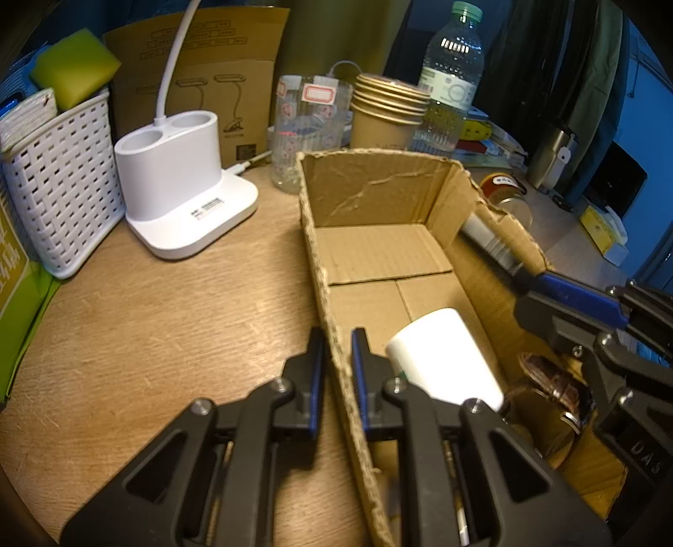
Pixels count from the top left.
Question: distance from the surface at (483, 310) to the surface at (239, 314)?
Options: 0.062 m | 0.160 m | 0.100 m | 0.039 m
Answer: 0.160 m

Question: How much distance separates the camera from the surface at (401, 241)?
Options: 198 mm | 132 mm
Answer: 198 mm

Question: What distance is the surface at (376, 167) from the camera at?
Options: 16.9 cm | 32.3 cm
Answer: 16.9 cm

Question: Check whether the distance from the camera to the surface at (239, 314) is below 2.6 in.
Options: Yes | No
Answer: No

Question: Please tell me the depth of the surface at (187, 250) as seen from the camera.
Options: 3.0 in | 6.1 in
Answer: 6.1 in

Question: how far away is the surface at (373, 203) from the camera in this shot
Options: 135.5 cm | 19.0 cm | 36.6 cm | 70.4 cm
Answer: 19.0 cm

